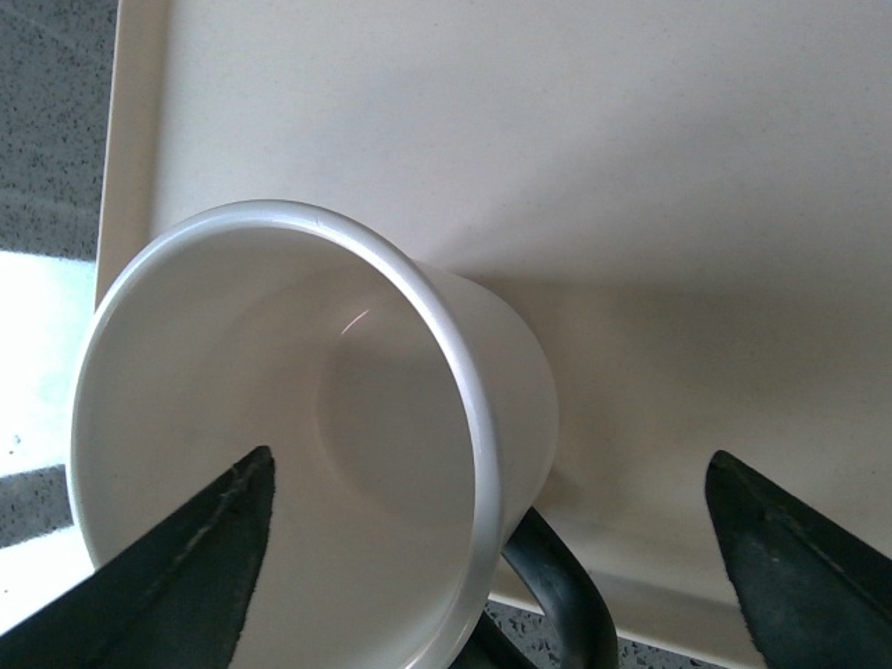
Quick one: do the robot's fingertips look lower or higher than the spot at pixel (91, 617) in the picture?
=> In the picture, the robot's fingertips appear higher than the spot at pixel (91, 617).
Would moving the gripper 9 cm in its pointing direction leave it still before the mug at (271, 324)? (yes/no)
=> no
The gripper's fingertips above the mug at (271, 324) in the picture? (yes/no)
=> No.
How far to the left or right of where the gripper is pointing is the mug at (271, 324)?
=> That's 5.7 cm to the left.
